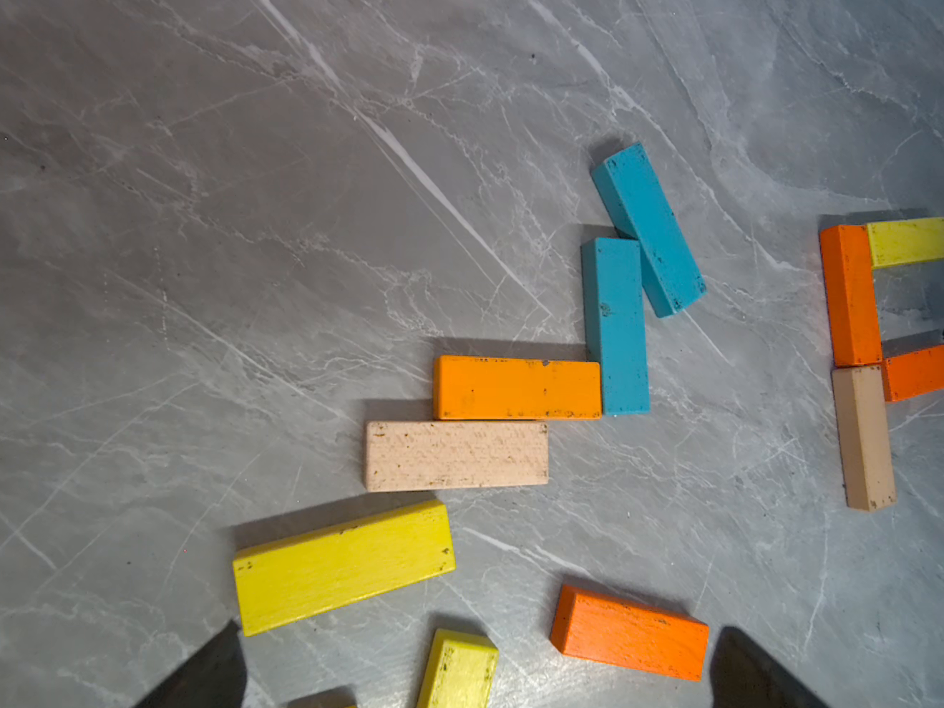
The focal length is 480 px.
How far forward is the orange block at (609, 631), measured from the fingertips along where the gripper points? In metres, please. roughly 0.102 metres
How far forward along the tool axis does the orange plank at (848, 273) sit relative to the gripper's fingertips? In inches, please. roughly 10.1 inches
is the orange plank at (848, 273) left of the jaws no
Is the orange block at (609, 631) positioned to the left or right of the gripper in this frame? right
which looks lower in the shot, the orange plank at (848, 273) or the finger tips the finger tips
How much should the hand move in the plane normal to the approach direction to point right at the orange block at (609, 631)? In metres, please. 0.064 metres right, then 0.126 metres down
